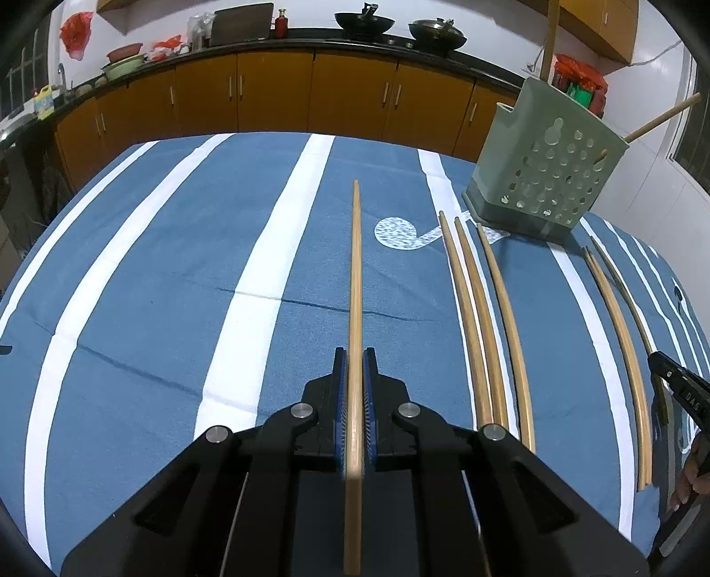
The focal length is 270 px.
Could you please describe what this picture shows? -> The picture shows a gripper positioned over a wooden chopstick on a table with a blue and white striped covering, with more chopsticks and a perforated holder to the right and a kitchen counter with brown cabinets behind.
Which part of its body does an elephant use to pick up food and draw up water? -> Its trunk.
Please give distance of the spot at x=257, y=90 from the long light-brown wooden chopstick at x=356, y=275. -> 138.2 cm
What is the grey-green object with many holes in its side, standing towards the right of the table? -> It is a perforated plastic holder with wooden sticks standing in it.
